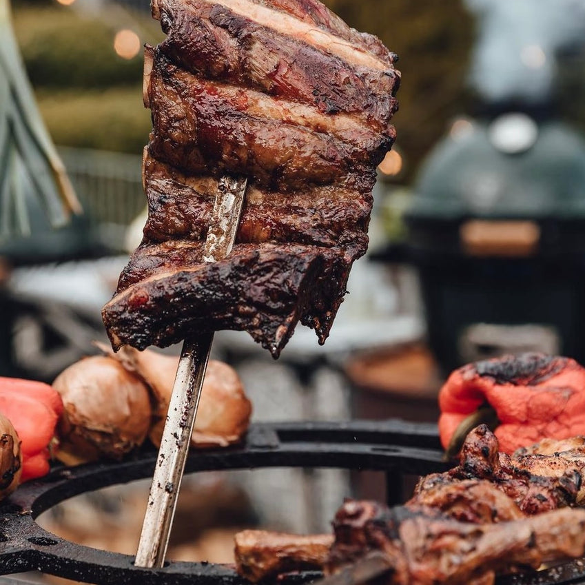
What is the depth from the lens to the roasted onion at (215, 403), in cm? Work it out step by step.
Opposite edges: (115, 357), (238, 376)
Real size across the line of sight ~ 8.6 cm
Apparent size = sqrt((238 - 115)**2 + (376 - 357)**2) = 124 px
Focal length ~ 1540 px
Depth = focal length * real size / apparent size = 1540 * 8.6 / 124 = 106.8 cm
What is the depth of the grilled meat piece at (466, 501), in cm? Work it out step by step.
Opposite edges: (412, 496), (526, 516)
Real size across the line of sight ~ 6.2 cm
Apparent size = sqrt((526 - 412)**2 + (516 - 496)**2) = 116 px
Depth = focal length * real size / apparent size = 1540 * 6.2 / 116 = 82.3 cm
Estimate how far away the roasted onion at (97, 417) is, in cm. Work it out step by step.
Opposite edges: (102, 355), (102, 460)
Real size across the line of sight ~ 7.1 cm
Apparent size = 460 - 355 = 105 px
Depth = focal length * real size / apparent size = 1540 * 7.1 / 105 = 104.1 cm
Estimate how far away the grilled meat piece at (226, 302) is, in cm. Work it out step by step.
Opposite edges: (106, 303), (334, 320)
Real size across the line of sight ~ 13.2 cm
Apparent size = sqrt((334 - 106)**2 + (320 - 303)**2) = 229 px
Depth = focal length * real size / apparent size = 1540 * 13.2 / 229 = 88.8 cm
